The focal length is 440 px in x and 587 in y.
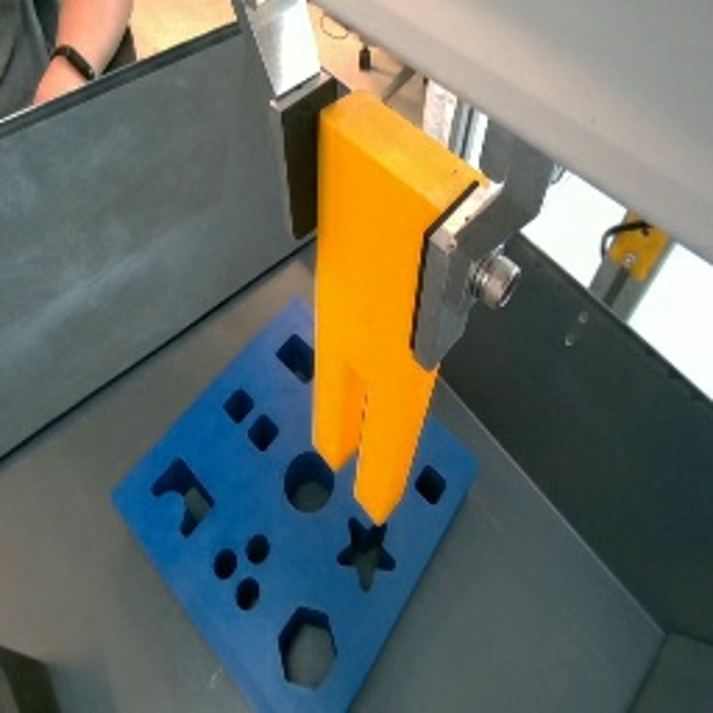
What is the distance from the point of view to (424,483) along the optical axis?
1.306 ft

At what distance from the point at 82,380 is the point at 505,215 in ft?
1.55

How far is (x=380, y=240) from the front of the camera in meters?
0.14

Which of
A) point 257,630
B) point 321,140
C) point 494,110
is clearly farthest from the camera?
point 257,630

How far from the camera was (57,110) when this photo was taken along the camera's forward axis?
0.44 meters

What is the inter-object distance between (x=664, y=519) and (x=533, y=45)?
15.20 inches

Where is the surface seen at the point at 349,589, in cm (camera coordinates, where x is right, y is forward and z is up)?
(0.1, 33.6, -13.5)

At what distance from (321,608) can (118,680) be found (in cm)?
17.5

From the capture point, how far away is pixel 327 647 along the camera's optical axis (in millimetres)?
358

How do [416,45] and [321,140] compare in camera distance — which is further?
[321,140]

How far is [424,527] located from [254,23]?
310mm

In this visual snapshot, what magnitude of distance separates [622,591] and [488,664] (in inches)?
5.37

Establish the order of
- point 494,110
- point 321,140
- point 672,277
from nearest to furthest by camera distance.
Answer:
point 494,110, point 321,140, point 672,277

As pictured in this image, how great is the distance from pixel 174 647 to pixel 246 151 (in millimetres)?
407

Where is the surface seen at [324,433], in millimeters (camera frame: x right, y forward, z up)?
(-13, 236, -31)

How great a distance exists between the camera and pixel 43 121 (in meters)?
0.44

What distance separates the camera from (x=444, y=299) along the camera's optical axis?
0.382 feet

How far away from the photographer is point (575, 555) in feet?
1.31

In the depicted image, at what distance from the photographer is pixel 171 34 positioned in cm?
201.0

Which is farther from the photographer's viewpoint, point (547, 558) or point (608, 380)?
point (547, 558)

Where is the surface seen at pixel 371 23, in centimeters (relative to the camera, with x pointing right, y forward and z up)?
(0.5, 8.6, 5.0)

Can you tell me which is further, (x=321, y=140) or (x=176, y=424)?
(x=176, y=424)

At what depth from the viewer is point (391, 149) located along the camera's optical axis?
0.426 ft
